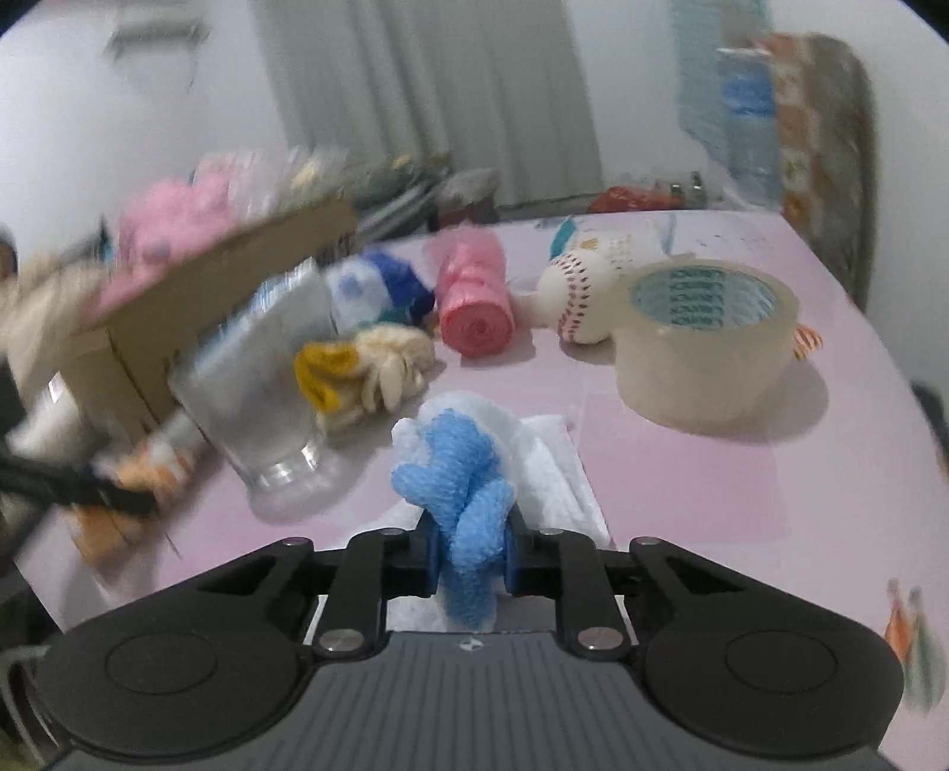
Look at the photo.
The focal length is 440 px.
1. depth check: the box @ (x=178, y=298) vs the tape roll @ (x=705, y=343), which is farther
box
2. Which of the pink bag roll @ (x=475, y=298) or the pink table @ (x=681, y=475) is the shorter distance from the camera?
pink table
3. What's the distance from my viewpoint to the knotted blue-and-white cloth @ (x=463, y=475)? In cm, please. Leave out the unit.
12.8
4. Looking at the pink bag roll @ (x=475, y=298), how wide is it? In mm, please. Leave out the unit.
46
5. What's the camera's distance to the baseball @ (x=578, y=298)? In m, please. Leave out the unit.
0.230
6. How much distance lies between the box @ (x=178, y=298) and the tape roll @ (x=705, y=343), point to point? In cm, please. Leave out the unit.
32.5
